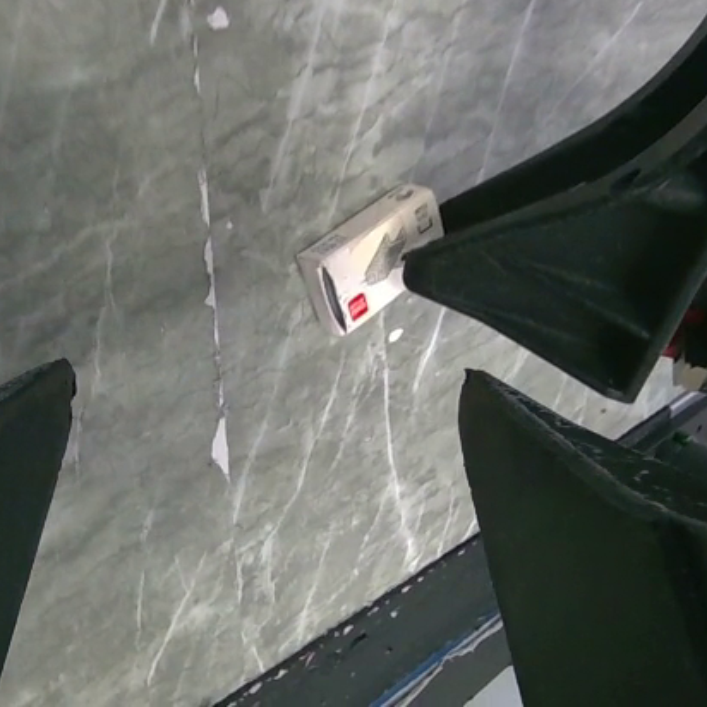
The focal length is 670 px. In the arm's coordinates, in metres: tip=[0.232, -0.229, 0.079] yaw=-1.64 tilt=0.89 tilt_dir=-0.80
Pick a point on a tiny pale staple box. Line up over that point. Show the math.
Tiny pale staple box: pixel (350, 268)
Where the gripper would land: (125, 310)
Error right in the picture ≈ 0.077 m
Error up in the picture ≈ 0.005 m
Picture right, in the arm's axes = (cos(yaw), sin(yaw)) = (cos(-1.64), sin(-1.64)) = (-0.069, -0.998)
Picture up, in the arm's axes = (-sin(yaw), cos(yaw)) = (0.998, -0.069)
Move = error right × picture right + error up × picture up = 0.077 × (-0.069, -0.998) + 0.005 × (0.998, -0.069) = (0.000, -0.077) m
Target = tip + move = (0.232, -0.229) + (0.000, -0.077) = (0.232, -0.306) m
Length of the move = √(0.000² + (-0.077)²) = 0.077 m
Lined up before the move (within 0.02 m)? 0.077 ≥ 0.02, so no
